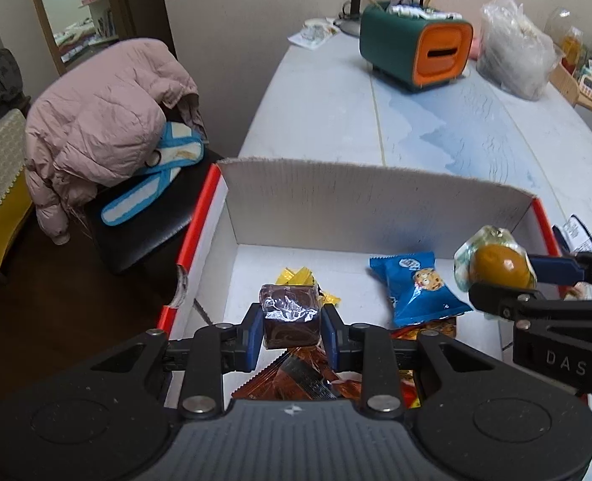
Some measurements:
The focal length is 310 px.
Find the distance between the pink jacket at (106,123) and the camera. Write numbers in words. sixty-three centimetres
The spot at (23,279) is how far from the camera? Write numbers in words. one hundred four centimetres
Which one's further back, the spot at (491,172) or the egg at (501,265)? the spot at (491,172)
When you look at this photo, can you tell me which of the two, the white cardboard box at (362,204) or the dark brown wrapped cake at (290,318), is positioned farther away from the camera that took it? the white cardboard box
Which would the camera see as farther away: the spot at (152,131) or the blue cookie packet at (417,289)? the spot at (152,131)
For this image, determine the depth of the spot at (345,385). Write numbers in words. nineteen centimetres
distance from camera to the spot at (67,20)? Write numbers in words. two hundred twenty-six centimetres
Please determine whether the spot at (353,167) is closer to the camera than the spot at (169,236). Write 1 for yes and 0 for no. 1
